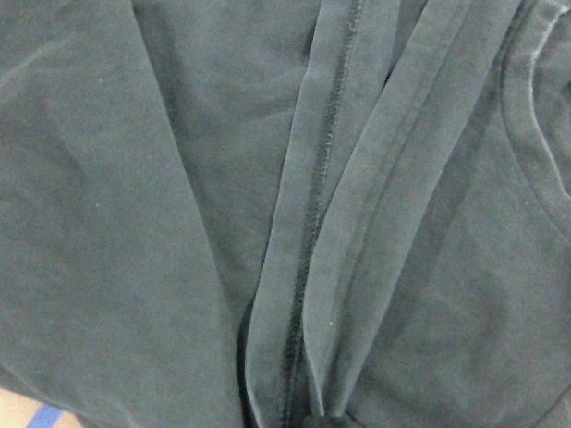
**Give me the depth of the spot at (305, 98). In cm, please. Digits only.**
22

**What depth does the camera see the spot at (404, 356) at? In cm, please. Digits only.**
19

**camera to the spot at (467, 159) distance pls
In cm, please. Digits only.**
21

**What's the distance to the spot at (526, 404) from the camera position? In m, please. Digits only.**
0.18

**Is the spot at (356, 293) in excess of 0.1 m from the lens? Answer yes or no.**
Yes.

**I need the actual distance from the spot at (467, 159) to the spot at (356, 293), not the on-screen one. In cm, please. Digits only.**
9

